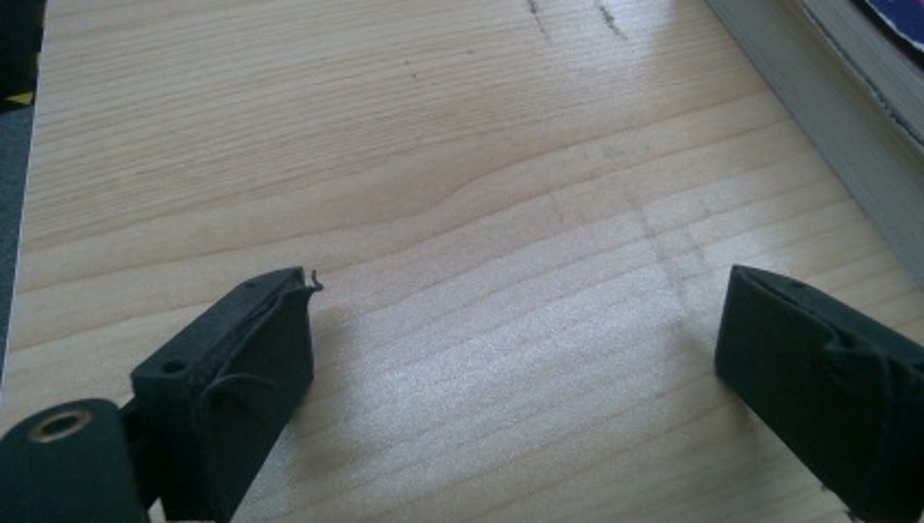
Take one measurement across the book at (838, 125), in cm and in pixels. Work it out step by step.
Physical size ≈ 1.8 cm
Edges: (815, 143), (874, 99)
Apparent size = √((874 - 815)² + (143 - 99)²) = 74 px
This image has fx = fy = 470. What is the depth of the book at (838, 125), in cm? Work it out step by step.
Depth = focal length × physical size / apparent size = 470 × 1.8 / 74 = 11.4 cm
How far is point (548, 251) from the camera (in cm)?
11.4
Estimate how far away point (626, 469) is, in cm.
9.4
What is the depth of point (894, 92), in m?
0.100
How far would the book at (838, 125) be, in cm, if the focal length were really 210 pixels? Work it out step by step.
Depth = focal length × physical size / apparent size = 210 × 1.8 / 74 = 5.1 cm
